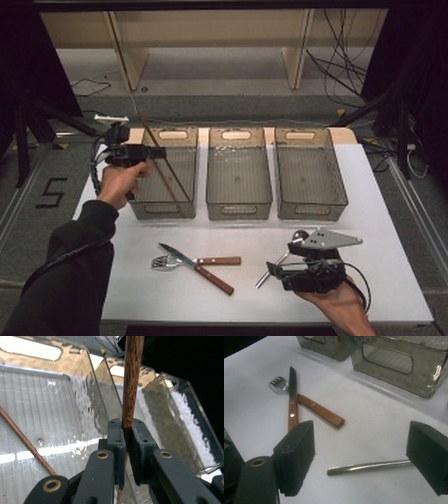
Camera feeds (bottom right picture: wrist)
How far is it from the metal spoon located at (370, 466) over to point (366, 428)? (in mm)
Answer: 55 mm
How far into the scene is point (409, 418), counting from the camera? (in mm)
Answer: 201 mm
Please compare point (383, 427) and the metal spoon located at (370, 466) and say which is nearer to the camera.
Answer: The metal spoon located at (370, 466)
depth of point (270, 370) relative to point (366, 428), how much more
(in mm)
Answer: 147 mm
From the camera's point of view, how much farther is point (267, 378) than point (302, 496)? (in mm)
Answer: 162 mm
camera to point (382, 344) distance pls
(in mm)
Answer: 200 mm
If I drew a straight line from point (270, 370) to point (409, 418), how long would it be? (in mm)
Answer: 313 mm
